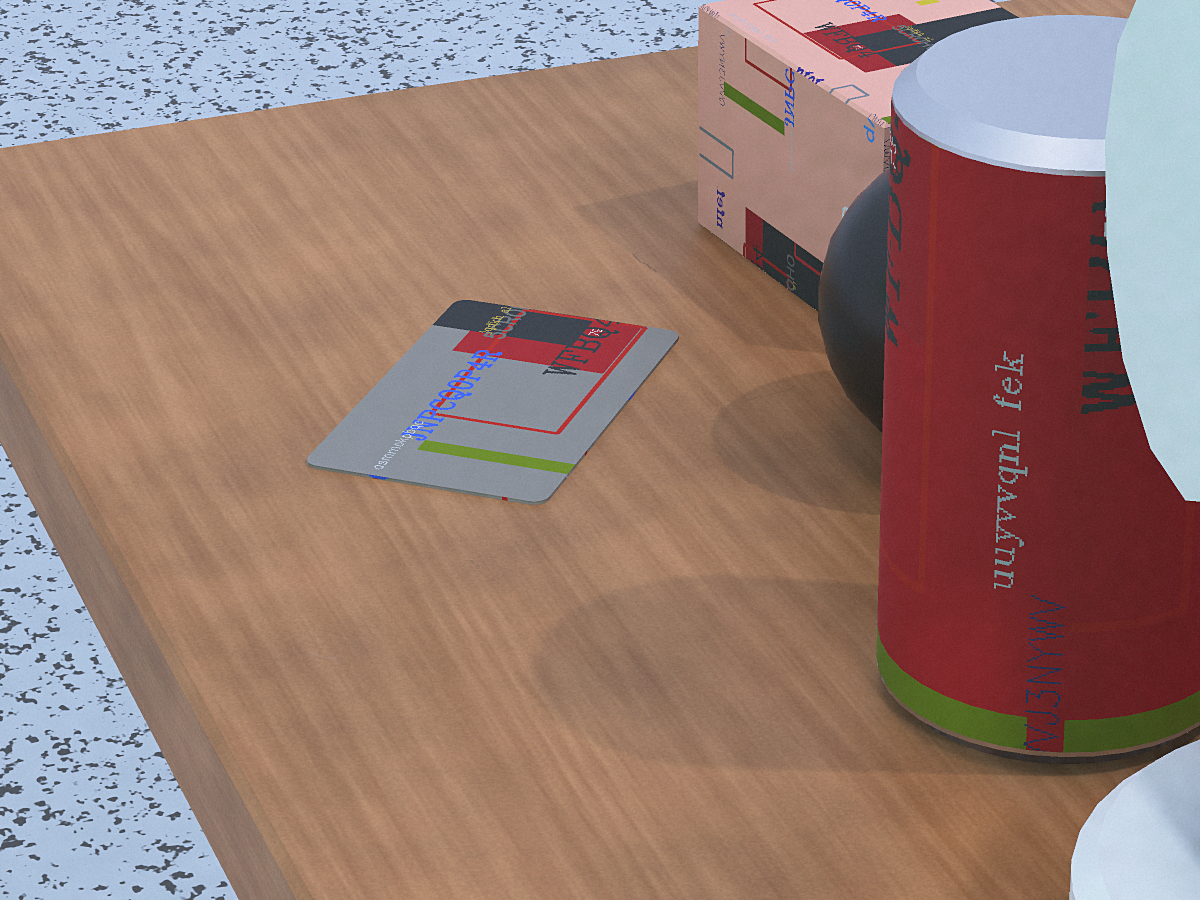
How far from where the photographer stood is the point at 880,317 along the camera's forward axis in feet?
2.54

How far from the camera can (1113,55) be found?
2.234 feet

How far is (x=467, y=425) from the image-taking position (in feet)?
2.70

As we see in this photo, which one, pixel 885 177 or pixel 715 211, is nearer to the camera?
pixel 885 177

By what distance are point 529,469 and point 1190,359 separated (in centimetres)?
27.2

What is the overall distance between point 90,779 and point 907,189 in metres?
1.72

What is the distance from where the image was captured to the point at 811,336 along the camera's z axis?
86.3 centimetres

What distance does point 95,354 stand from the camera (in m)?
0.86

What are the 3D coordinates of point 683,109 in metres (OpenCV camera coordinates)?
(0.021, -0.086, 0.982)

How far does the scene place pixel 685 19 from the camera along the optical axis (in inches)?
136.23

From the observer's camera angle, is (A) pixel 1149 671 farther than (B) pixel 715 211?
No

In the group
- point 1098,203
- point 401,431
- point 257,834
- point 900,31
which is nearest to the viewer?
point 1098,203

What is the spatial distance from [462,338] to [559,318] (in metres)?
0.02

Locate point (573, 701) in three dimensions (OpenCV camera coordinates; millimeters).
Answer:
(-5, 47, 724)

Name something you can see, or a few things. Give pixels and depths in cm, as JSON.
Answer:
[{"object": "can", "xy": [1022, 419], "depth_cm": 66.9}]

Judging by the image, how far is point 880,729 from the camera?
2.344 feet

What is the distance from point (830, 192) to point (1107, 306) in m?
0.20

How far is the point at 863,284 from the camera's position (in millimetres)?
778
